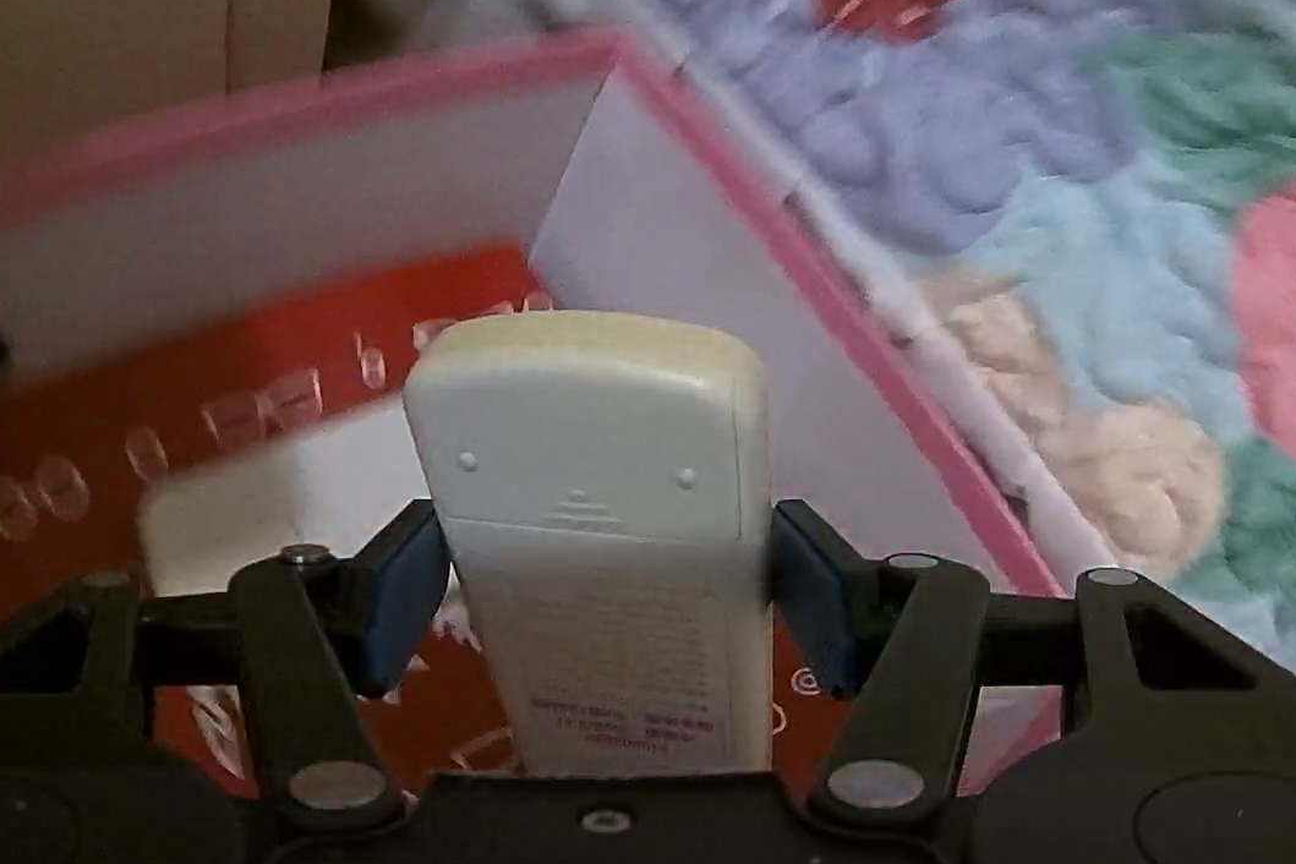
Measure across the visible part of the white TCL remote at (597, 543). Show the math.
True size ~ 4.4 cm
Edge pixels: (452, 552), (767, 533)
Size in the image = sqrt((767 - 452)**2 + (552 - 533)**2) = 316 px
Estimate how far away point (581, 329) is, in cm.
11.7
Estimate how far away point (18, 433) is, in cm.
19.7
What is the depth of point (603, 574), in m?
0.120
